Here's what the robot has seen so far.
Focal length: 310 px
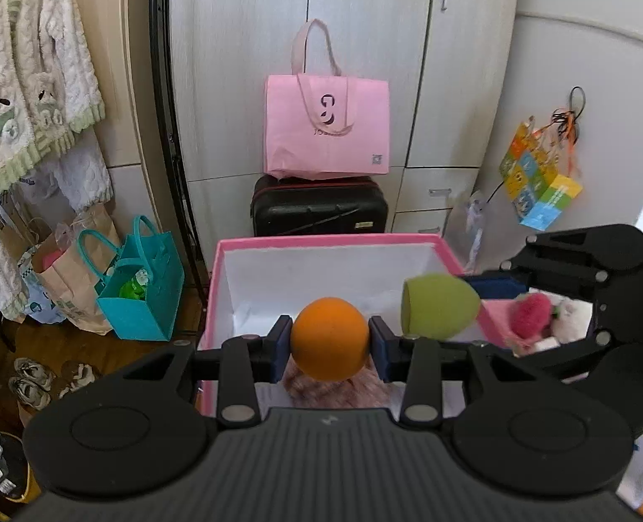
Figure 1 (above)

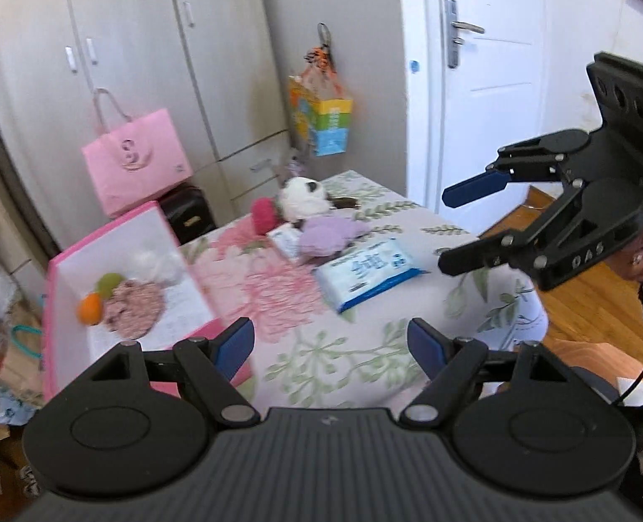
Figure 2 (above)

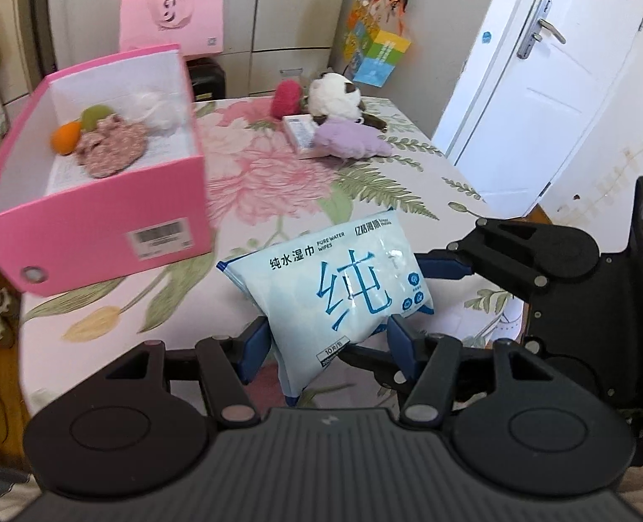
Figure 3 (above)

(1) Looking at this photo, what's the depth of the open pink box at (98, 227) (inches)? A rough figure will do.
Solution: 7
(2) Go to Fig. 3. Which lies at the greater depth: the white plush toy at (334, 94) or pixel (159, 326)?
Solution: white plush toy at (334, 94)
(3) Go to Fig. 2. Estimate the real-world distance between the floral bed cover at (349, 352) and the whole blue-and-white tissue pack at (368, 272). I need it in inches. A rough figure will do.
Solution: 4
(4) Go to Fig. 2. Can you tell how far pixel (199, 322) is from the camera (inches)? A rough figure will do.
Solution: 15
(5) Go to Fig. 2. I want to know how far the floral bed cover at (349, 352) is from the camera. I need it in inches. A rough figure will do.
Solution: 13
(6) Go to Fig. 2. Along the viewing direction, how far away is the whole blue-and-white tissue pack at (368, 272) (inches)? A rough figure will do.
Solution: 15
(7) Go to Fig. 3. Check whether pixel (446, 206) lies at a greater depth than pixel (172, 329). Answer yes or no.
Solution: Yes.
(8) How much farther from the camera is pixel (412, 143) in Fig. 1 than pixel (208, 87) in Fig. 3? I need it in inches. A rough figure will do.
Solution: 6
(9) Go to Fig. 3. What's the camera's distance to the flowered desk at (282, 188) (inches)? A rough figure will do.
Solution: 13
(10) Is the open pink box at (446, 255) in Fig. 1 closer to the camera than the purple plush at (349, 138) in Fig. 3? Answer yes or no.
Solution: Yes.
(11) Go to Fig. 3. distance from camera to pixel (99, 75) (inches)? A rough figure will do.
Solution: 11
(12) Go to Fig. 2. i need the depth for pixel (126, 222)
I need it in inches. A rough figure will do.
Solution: 16
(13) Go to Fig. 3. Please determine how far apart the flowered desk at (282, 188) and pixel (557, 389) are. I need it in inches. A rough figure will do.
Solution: 13
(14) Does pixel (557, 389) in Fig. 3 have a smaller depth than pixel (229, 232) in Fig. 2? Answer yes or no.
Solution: Yes.
